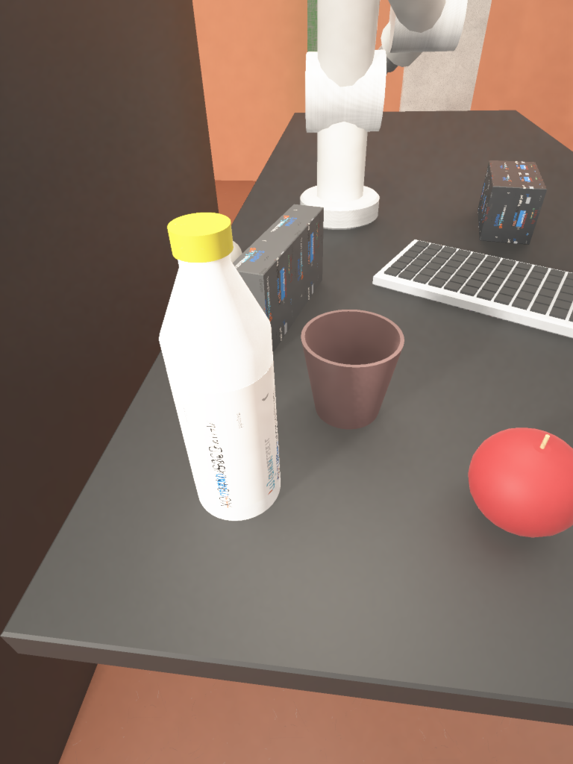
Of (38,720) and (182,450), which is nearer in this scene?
(182,450)

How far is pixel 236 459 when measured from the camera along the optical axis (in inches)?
11.09

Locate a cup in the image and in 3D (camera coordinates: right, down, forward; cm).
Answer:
(351, 345), at (5.7, -3.3, 40.5)

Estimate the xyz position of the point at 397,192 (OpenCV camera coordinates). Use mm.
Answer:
(205, -350, 848)

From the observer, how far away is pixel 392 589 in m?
0.282

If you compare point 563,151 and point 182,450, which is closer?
point 182,450

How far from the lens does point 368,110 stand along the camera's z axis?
2.056 ft

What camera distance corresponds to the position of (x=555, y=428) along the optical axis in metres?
0.381

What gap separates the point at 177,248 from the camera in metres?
0.215

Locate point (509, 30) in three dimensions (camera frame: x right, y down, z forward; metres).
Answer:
(1.376, -2.169, 2.835)

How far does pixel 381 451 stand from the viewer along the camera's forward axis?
367mm

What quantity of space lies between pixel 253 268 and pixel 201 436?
0.650ft

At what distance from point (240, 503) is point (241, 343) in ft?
0.417

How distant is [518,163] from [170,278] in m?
0.898

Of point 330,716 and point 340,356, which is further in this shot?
point 330,716

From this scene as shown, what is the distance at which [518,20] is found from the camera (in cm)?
279.8

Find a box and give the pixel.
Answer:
(285,266)

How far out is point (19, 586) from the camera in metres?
0.725

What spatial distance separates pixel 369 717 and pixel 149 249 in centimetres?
113.6
